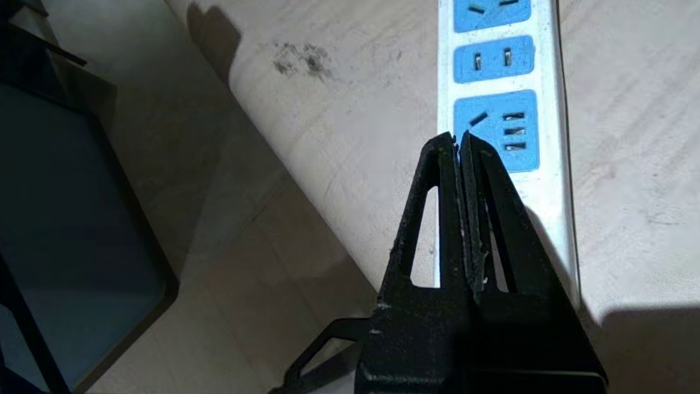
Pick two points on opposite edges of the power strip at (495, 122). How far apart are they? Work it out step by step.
Physical span ≈ 5.2 cm
Edges: (437, 127), (565, 117)
Apparent span = √((565 − 437)² + (127 − 117)²) = 128 px
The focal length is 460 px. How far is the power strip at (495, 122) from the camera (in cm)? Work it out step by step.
Depth = focal length × physical span ÷ apparent span = 460 × 5.2 ÷ 128 = 18.7 cm
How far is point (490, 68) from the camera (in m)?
0.192
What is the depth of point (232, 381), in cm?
109.9
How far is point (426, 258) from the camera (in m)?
0.187
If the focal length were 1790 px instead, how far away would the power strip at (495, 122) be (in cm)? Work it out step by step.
Depth = focal length × physical span ÷ apparent span = 1790 × 5.2 ÷ 128 = 72.7 cm
